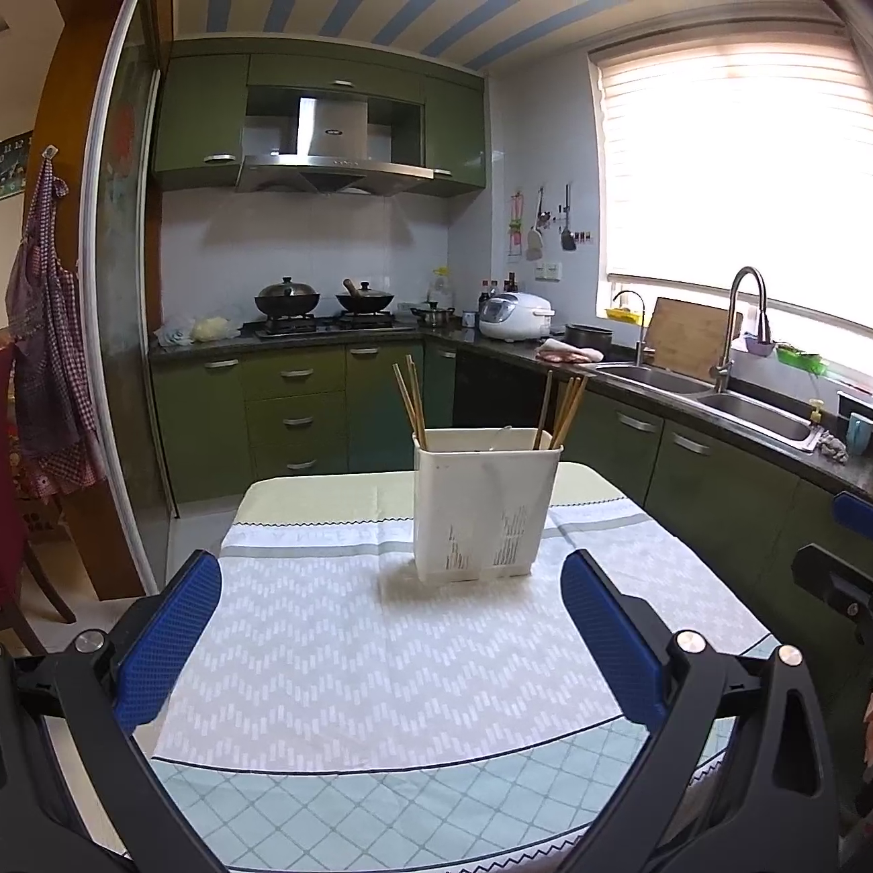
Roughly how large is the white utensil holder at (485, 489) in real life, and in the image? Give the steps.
True size ~ 16.5 cm
Edges: (487, 428), (487, 578)
Size in the image = 578 - 428 = 150 px
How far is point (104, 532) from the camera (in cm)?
113.4
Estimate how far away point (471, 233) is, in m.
2.216
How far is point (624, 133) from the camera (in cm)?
123.7
